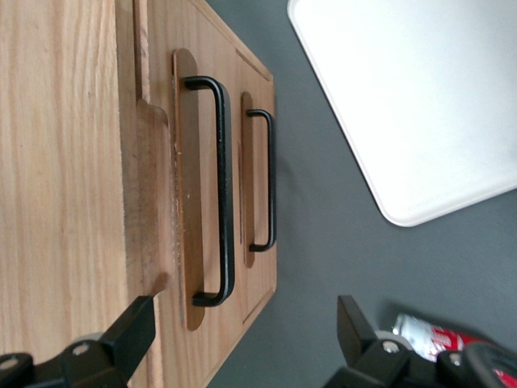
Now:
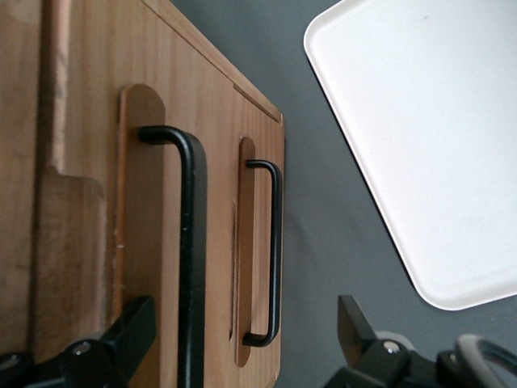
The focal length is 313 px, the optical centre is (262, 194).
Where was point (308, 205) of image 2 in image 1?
[296, 151]
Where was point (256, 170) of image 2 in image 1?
[254, 119]
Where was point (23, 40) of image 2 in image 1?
[126, 22]
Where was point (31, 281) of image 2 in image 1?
[138, 166]
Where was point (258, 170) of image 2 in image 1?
[255, 118]
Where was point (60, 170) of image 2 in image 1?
[148, 102]
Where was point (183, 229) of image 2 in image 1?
[219, 140]
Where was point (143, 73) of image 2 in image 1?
[182, 40]
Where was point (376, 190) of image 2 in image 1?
[350, 135]
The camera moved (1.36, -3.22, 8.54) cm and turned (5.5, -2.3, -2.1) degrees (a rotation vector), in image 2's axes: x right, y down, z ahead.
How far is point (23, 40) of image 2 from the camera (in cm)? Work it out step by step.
Match in image 1: (126, 22)
Lens distortion: small
With the camera's turn undone = (126, 22) rotated by (-5.5, 2.3, 2.1) degrees = (152, 57)
Parallax in x = 152 - 23 = 129 px
Pixels from centre = 152 - 262 = -110 px
Depth = (focal length * move right - pixels from centre * move ahead) / parallax = (313 * 1.36 - (-110) * 8.54) / 129 = (425.68 - (-939.4)) / 129 = 1365.08 / 129 = 10.6 cm
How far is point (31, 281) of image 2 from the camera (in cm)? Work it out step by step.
Match in image 1: (138, 166)
Lens distortion: small
With the camera's turn undone = (138, 166) rotated by (-5.5, 2.3, 2.1) degrees = (153, 192)
Parallax in x = 153 - 31 = 122 px
Pixels from centre = 153 - 262 = -109 px
Depth = (focal length * move right - pixels from centre * move ahead) / parallax = (313 * 1.36 - (-109) * 8.54) / 122 = (425.68 - (-930.86)) / 122 = 1356.54 / 122 = 11.1 cm
